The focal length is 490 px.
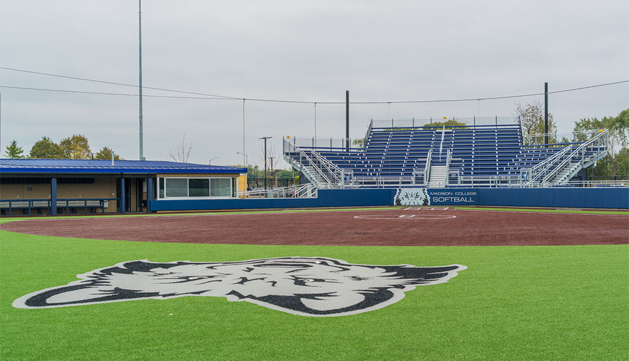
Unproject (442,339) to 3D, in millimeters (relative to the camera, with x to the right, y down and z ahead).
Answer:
(1320, 1646, 5113)

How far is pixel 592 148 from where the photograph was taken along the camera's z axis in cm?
4450

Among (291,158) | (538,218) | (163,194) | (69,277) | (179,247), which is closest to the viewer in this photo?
(69,277)

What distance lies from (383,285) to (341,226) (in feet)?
42.8

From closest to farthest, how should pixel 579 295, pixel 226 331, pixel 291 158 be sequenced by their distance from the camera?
pixel 226 331
pixel 579 295
pixel 291 158

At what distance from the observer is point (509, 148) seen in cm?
5062

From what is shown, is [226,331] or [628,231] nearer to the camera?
[226,331]

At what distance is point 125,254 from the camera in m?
12.2

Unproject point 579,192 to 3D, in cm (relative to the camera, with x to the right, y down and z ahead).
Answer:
(1891, 87, 3531)

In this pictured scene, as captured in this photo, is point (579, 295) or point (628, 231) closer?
point (579, 295)

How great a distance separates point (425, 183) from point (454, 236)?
27.4 meters

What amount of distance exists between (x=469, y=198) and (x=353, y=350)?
38.1m

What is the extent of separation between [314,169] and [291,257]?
3554cm

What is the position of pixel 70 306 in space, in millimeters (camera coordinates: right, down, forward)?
(-3234, 1667, 6559)

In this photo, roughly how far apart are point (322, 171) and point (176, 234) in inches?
1147

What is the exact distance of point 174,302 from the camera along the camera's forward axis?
6.73 metres

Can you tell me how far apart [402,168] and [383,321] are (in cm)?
4418

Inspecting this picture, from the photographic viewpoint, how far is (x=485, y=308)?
631cm

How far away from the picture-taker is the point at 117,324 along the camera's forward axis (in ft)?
18.7

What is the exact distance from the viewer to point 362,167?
49.4 metres

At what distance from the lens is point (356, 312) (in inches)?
245

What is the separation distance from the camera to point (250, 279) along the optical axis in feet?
27.7

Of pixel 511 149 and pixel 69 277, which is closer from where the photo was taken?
pixel 69 277
